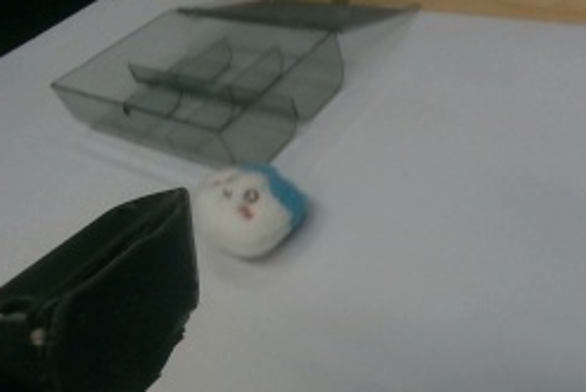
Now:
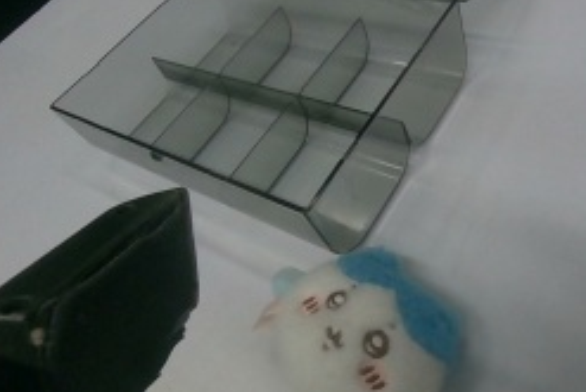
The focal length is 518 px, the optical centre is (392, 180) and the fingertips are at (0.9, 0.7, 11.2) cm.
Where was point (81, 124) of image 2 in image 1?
[74, 97]
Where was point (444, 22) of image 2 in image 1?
[326, 43]
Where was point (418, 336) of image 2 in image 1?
[277, 195]
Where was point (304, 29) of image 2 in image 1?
[240, 54]
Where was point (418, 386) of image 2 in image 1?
[273, 219]
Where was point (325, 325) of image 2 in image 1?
[223, 189]
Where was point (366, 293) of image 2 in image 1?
[249, 174]
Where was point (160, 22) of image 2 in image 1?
[137, 41]
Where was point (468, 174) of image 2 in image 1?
[333, 136]
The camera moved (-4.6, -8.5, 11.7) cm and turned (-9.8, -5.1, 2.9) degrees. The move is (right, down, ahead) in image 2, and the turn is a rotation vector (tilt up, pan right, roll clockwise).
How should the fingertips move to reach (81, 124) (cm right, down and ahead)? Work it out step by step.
Match in image 1: (74, 97)
Lens distortion: small
Without the rotation = (74, 97) rotated by (9.8, 5.1, -2.9) degrees = (118, 25)
Shift in y = 25 − 124 = -99 px
Pixels from centre = 25 − 180 = -155 px
Depth = (focal length × move down − pixels from centre × move ahead) ÷ shift = (518 × (-8.5) − (-155) × 11.7) ÷ (-99) = (-4403 − (-1813.5)) ÷ (-99) = -2589.5 ÷ (-99) = 26.2 cm
Right of the camera ≈ -15.9 cm
Down from the camera ≈ -2.8 cm
From the fingertips = (right, down, depth) − fingertips = (-15.9, -2.8, 26.2) − (0.9, 0.7, 11.2) = (-16.8, -3.5, 15.0) cm
Between the fingers? no
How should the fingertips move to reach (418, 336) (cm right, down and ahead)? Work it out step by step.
Match in image 1: (277, 195)
Lens distortion: small
Without the rotation = (277, 195) rotated by (9.8, 5.1, -2.9) degrees = (323, 111)
Shift in y = 111 − 336 = -225 px
Pixels from centre = 111 − 180 = -69 px
Depth = (focal length × move down − pixels from centre × move ahead) ÷ shift = (518 × (-8.5) − (-69) × 11.7) ÷ (-225) = (-4403 − (-807.3)) ÷ (-225) = -3595.7 ÷ (-225) = 16.0 cm
Right of the camera = (x − centre x) × depth ÷ focal length = (418 − 392) × 16.0 ÷ 518 = 0.8 cm
Down from the camera = (y − centre y) × depth ÷ focal length = (336 − 180) × 16.0 ÷ 518 = 4.8 cm
From the fingertips = (right, down, depth) − fingertips = (0.8, 4.8, 16.0) − (0.9, 0.7, 11.2) = (-0.1, 4.1, 4.8) cm
Between the fingers? no
